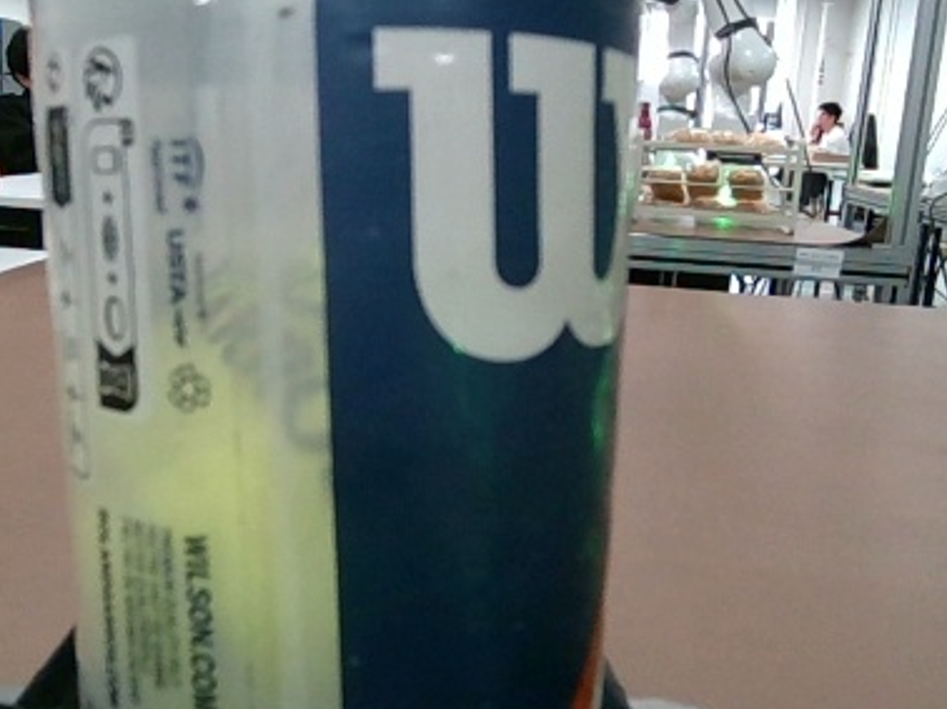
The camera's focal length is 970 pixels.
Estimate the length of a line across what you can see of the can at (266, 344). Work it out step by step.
Physical span ~ 5.8 cm
Opposite edges: (58, 344), (622, 344)
Span in the image = 622 - 58 = 564 px
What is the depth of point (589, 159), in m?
0.092
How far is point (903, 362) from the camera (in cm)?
82.3
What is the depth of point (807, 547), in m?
0.449
